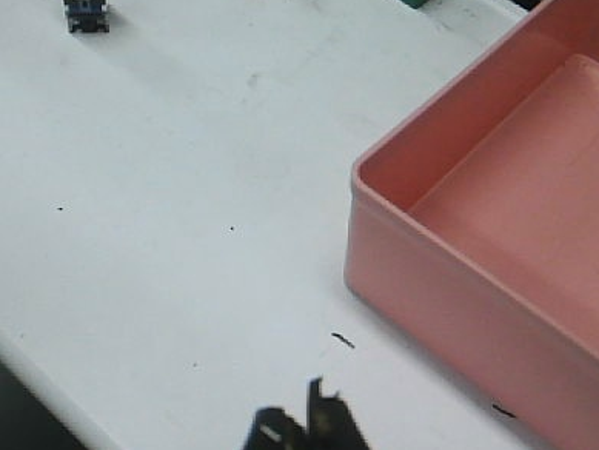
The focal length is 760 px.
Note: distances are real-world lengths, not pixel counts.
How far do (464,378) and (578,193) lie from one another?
0.168 metres

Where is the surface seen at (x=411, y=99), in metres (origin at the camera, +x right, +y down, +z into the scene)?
(0.081, -0.091, 0.556)

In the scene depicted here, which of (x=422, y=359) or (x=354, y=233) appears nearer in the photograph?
(x=354, y=233)

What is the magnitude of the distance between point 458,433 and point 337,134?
222mm

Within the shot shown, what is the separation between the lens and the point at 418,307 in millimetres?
413

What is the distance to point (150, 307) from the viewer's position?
441 mm

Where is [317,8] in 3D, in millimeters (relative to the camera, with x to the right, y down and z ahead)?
(14, -169, 603)

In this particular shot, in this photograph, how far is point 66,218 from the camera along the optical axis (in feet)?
1.543

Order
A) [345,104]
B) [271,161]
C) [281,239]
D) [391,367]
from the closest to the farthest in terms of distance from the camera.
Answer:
[391,367] → [281,239] → [271,161] → [345,104]

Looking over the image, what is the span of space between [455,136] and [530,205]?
0.074 m

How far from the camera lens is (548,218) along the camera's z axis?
504 millimetres

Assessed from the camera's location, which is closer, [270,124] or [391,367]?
[391,367]

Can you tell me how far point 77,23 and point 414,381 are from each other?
1.151 ft

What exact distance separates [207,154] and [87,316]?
0.140 metres

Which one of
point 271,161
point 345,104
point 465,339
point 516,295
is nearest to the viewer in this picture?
point 516,295

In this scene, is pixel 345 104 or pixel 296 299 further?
pixel 345 104

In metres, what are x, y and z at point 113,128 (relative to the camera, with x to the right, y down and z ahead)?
(-0.126, -0.065, 0.516)

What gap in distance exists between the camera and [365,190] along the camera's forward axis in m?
0.375

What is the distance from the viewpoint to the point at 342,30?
59.2 cm

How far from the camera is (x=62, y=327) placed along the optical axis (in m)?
0.428

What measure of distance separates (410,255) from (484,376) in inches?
3.36

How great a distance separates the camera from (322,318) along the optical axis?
0.448 m

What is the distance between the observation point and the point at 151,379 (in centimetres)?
41.5
